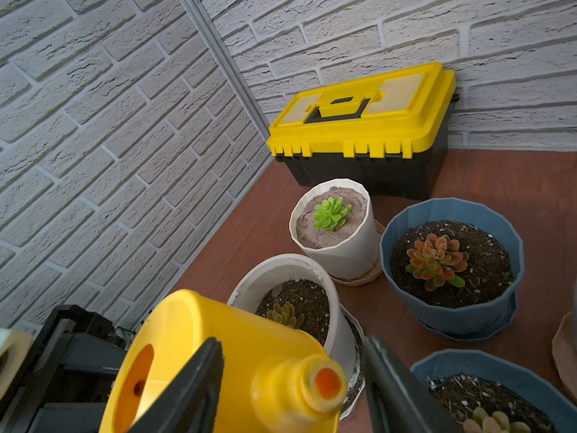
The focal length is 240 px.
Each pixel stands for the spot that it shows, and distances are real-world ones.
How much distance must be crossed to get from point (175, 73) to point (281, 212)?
0.472m

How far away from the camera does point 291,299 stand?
0.358 metres

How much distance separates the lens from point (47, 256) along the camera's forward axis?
56.6 cm

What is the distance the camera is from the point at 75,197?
581 mm

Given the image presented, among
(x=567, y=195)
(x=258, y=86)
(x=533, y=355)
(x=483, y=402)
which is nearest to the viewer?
(x=483, y=402)

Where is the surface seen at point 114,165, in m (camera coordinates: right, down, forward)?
(-0.440, -0.122, 0.623)

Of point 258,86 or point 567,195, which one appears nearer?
point 567,195

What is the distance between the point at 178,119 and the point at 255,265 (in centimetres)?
45.8

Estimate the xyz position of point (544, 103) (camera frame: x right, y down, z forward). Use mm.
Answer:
(441, -181, 404)

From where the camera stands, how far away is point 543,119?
1.372 ft

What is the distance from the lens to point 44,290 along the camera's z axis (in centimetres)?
57.1

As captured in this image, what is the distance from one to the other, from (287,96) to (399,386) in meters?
0.748

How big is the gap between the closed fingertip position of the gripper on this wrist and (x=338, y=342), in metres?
0.196

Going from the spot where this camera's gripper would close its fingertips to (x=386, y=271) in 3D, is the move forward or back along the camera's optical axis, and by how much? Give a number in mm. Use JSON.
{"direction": "forward", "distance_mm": 186}

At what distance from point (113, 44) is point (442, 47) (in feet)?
2.346

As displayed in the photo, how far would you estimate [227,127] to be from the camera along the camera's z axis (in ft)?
2.689

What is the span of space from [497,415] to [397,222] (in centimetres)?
19.4

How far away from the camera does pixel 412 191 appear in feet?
1.502

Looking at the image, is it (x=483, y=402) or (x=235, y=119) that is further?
(x=235, y=119)

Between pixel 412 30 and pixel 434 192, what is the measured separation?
0.276m

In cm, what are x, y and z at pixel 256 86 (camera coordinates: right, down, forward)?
(-9.8, -37.8, 75.4)

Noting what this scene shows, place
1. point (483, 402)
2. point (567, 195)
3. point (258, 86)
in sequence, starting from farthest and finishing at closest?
point (258, 86) > point (567, 195) > point (483, 402)

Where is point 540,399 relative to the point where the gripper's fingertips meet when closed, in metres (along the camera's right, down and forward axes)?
(0.199, 0.087, 0.096)

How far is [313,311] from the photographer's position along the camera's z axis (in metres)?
0.331

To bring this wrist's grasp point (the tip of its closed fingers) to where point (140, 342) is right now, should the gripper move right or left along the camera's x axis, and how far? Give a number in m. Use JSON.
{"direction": "left", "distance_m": 0.083}

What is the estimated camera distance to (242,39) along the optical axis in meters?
0.662

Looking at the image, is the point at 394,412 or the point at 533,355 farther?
the point at 533,355
